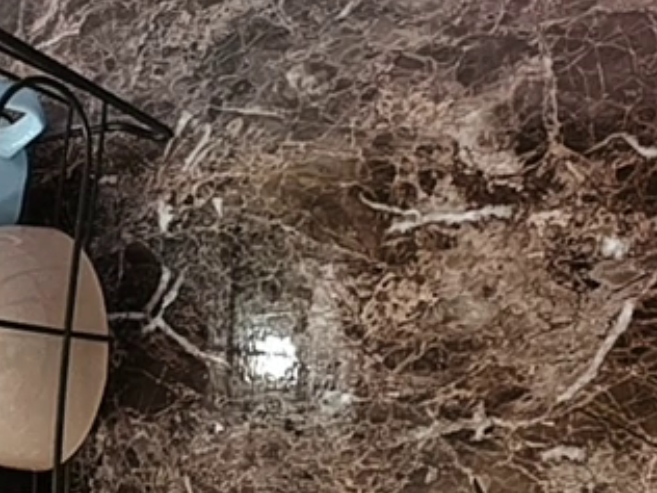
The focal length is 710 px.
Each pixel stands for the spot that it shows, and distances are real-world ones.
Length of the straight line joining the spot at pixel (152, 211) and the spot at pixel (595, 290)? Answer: About 20.2 cm apart.
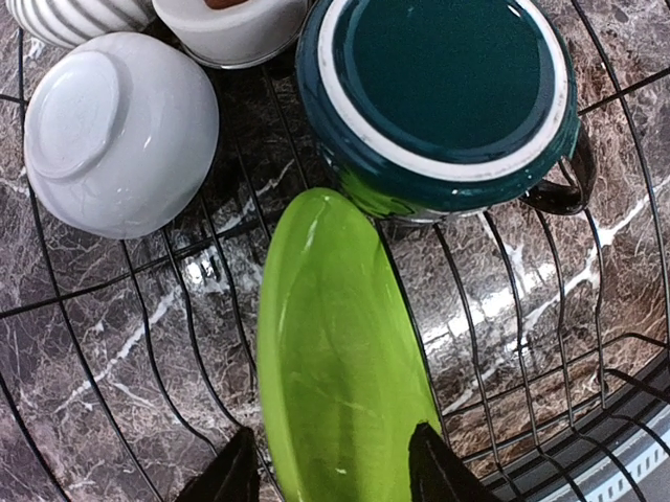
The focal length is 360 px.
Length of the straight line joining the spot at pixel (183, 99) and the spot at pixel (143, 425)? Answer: About 21.3 cm apart.
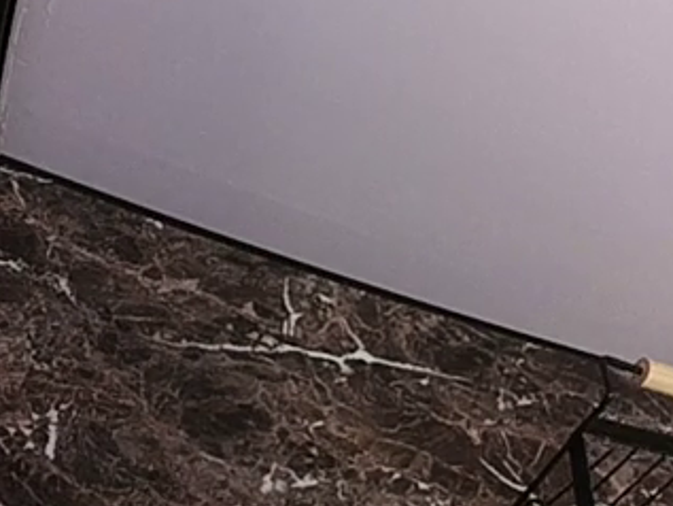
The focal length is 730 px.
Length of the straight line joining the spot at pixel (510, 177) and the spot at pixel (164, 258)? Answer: About 31.5 cm apart.
